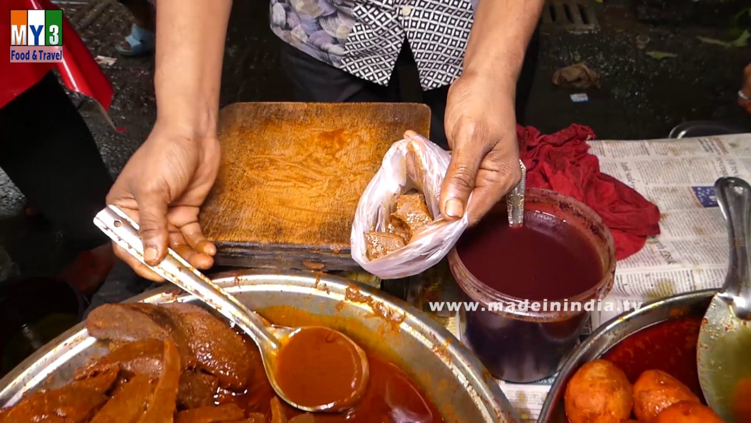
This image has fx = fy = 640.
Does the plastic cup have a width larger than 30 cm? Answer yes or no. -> No.
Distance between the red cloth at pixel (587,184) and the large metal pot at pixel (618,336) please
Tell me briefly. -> It's about 24.5 cm.
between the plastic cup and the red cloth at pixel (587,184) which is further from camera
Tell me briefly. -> Looks like the red cloth.
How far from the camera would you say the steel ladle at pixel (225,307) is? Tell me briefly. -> 56.8 cm.
